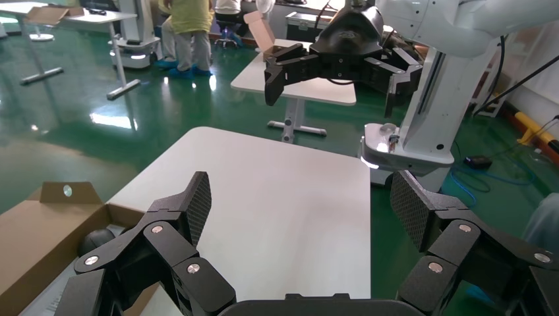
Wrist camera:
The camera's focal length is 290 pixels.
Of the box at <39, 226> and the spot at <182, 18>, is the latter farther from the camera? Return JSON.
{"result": true}
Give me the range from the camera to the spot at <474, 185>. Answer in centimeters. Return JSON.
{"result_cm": 228.6}
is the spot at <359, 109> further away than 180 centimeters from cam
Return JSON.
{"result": true}
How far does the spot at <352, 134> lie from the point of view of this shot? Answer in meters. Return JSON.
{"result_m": 2.798}
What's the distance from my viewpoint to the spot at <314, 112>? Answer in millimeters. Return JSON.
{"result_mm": 3176}
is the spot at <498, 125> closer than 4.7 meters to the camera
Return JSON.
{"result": true}
